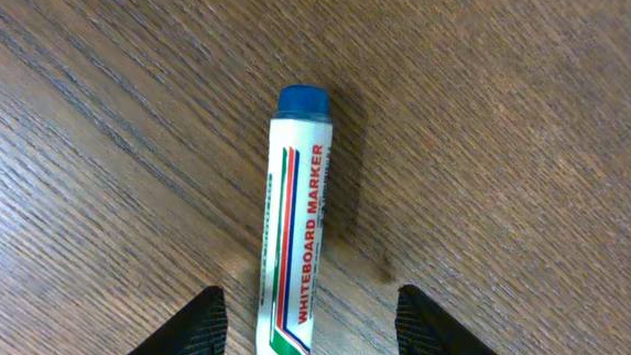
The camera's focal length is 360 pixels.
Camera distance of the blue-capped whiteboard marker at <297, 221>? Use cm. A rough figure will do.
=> 9 centimetres.
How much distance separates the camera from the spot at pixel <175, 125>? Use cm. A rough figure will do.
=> 10 centimetres.
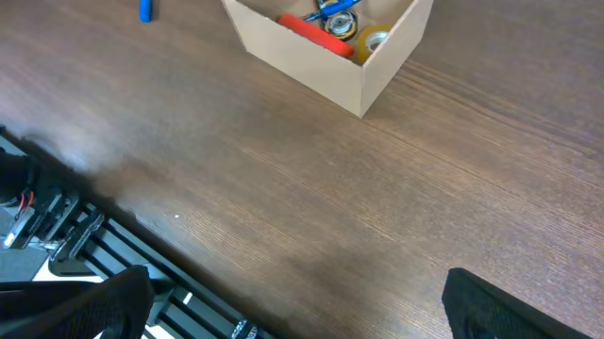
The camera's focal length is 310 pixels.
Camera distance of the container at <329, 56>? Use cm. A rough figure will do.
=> 30 centimetres.
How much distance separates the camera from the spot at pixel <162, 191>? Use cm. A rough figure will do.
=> 39 centimetres.
